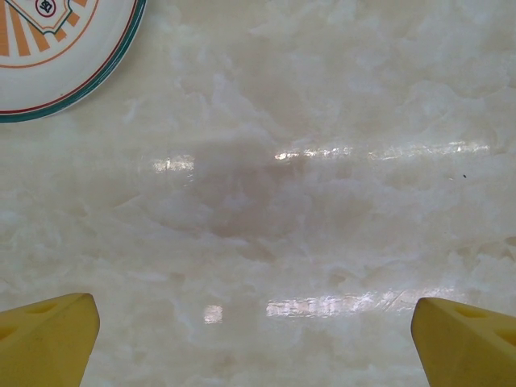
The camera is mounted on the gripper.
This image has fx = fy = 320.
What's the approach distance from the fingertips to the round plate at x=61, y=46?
15.7 cm.
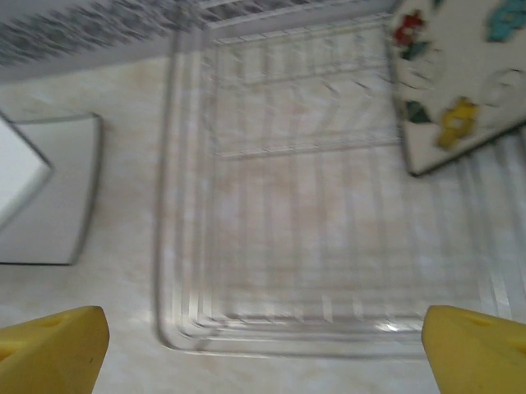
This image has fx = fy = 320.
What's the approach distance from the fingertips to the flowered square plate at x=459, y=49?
25.4 cm.
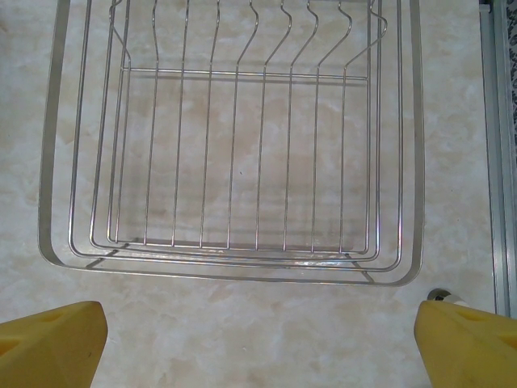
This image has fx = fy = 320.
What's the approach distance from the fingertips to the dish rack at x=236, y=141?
29.7 cm.
